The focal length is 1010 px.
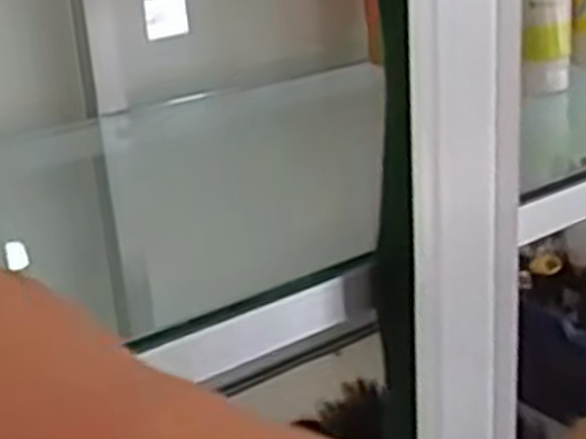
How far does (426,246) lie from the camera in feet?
1.30

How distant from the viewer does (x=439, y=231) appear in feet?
1.30

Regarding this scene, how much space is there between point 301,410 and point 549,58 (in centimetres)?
28.7

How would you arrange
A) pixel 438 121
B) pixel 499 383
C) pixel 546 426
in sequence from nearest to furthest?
pixel 438 121 → pixel 499 383 → pixel 546 426

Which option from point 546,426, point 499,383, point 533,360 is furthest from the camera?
point 533,360

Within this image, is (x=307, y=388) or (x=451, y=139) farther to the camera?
(x=307, y=388)

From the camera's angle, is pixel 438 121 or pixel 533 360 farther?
pixel 533 360

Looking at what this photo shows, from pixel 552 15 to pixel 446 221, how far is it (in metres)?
0.27

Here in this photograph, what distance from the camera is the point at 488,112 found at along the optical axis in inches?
15.57

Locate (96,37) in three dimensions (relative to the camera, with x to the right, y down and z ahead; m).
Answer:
(-0.120, -0.111, 0.630)

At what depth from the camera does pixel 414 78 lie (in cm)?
36.8

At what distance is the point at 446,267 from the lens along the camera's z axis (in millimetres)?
405

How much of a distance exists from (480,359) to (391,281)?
5.9cm

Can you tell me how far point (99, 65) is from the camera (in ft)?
2.09

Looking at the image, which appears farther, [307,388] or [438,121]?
[307,388]

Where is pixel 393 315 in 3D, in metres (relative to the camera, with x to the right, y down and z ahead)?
(0.041, 0.039, 0.415)

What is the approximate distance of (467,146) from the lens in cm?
39.4

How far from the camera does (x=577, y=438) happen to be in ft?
2.03

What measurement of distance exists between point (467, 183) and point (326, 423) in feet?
0.96

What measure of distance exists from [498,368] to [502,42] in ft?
0.49

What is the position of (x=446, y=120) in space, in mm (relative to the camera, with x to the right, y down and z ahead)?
(59, -38, 382)

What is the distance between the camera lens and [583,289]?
0.71m

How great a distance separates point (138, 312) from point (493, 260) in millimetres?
336
